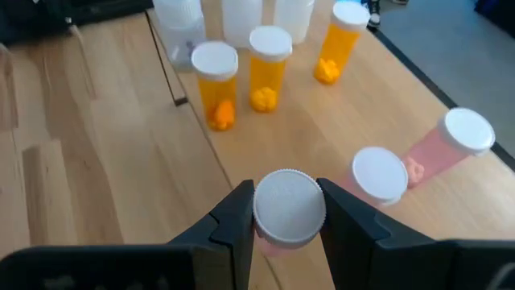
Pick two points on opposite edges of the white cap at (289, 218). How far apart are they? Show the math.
Real span ≈ 2.7 cm
Edges: (289, 169), (289, 248)
Span in the image = 248 − 169 = 79 px
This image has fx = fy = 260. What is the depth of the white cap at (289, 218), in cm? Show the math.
Depth = focal length × real span ÷ span in the image = 260 × 2.7 ÷ 79 = 8.9 cm
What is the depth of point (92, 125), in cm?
35.3
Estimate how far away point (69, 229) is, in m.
0.287
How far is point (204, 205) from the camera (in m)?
0.314
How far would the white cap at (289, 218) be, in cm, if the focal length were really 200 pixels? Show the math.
Depth = focal length × real span ÷ span in the image = 200 × 2.7 ÷ 79 = 6.8 cm
